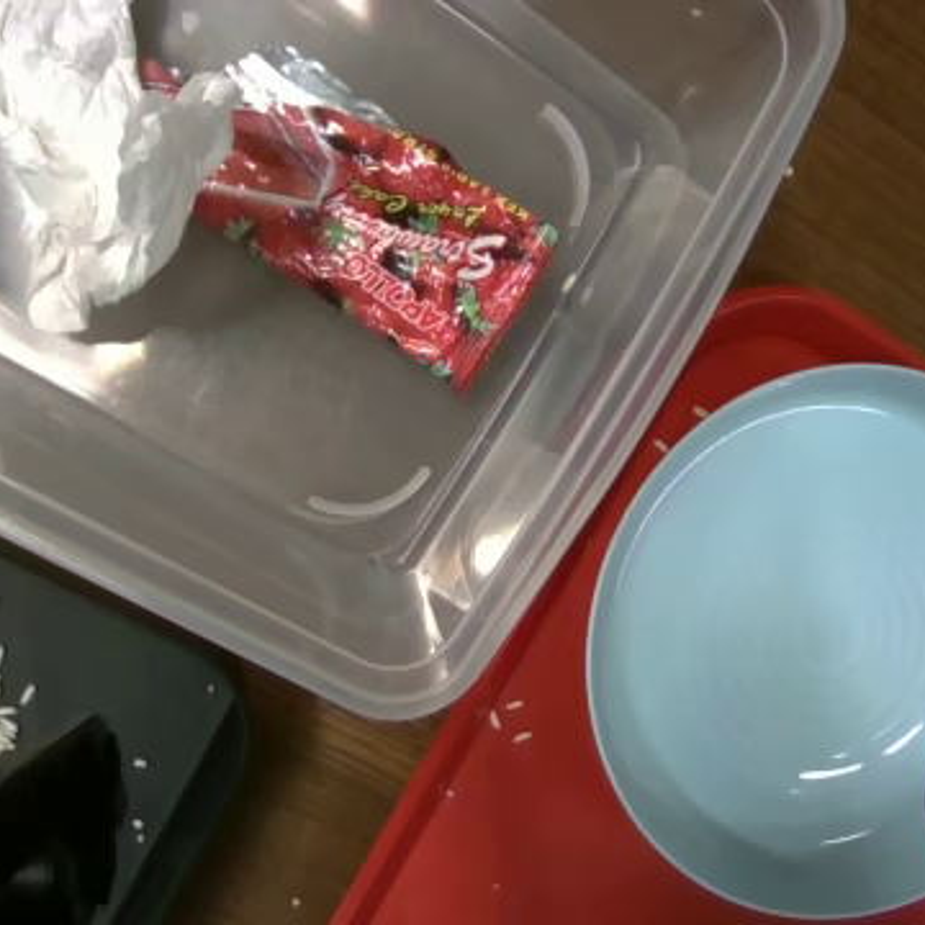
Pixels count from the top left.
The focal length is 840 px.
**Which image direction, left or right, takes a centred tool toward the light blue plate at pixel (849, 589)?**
right

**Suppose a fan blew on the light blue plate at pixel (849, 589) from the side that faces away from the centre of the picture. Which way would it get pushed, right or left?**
left

